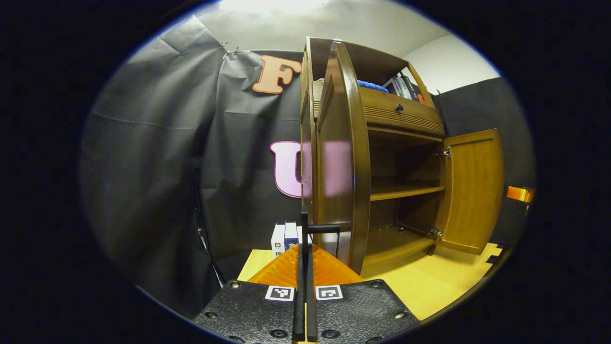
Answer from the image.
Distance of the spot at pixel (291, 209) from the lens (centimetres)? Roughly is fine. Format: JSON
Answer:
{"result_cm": 70}
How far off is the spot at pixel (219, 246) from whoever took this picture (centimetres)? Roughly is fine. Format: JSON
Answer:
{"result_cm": 50}
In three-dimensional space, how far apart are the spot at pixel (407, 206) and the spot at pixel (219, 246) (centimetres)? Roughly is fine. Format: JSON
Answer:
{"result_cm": 94}
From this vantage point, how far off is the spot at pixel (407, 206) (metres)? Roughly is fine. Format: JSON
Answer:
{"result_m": 0.68}
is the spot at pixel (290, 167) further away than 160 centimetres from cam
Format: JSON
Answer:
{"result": false}
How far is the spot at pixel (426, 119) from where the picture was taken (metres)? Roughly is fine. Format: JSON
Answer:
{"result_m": 0.40}
